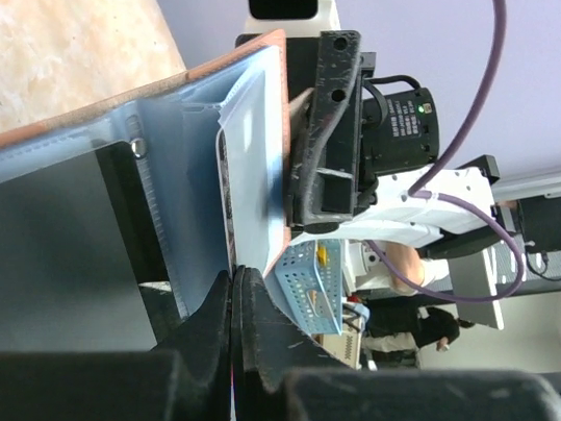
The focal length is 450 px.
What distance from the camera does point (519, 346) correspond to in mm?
4653

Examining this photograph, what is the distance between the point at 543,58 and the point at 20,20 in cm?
66.6

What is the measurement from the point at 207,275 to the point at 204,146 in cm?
4.6

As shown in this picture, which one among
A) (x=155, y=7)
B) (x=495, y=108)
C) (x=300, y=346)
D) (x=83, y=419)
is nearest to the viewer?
(x=83, y=419)

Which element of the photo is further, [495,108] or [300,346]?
[495,108]

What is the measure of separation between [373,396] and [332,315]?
86.2 centimetres

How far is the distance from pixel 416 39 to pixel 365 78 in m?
0.447

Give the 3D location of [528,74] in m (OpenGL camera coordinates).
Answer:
(0.357, 0.196, -0.685)

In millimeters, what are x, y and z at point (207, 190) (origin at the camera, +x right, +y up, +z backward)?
(-23, 6, -138)

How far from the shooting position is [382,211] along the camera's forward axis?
0.444 metres

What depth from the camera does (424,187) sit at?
0.445 m

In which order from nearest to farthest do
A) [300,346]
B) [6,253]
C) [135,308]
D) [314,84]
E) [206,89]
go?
[300,346], [6,253], [206,89], [135,308], [314,84]

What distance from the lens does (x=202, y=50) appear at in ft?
2.287

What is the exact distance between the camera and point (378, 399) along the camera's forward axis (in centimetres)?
3.3

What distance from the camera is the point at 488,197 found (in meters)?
0.497

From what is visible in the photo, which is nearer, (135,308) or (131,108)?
(131,108)

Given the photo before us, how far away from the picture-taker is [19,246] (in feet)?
0.371

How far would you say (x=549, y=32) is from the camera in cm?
64.6

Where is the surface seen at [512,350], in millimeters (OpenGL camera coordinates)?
(2293, -1394, -4629)

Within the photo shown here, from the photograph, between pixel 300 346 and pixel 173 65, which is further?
pixel 173 65

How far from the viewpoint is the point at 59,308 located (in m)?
0.129

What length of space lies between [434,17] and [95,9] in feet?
1.474

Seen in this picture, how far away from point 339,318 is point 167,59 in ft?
1.966
